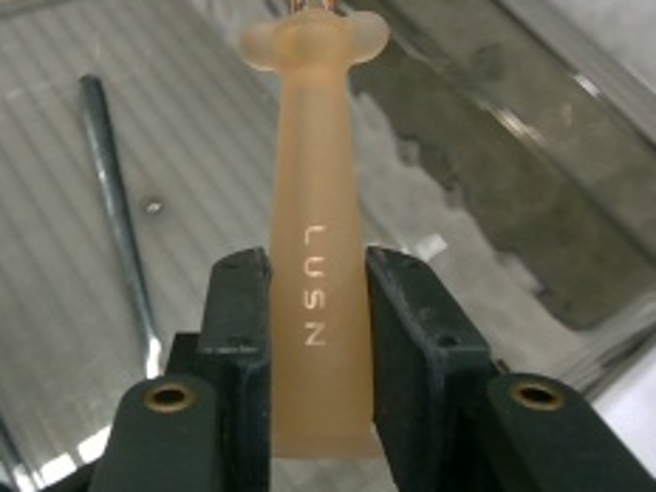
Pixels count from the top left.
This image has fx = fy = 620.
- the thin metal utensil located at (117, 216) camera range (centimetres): 21
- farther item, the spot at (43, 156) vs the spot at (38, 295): spot at (43, 156)
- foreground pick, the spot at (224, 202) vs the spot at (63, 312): spot at (63, 312)
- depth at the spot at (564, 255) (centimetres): 26
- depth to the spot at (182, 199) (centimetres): 23
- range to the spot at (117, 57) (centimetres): 26
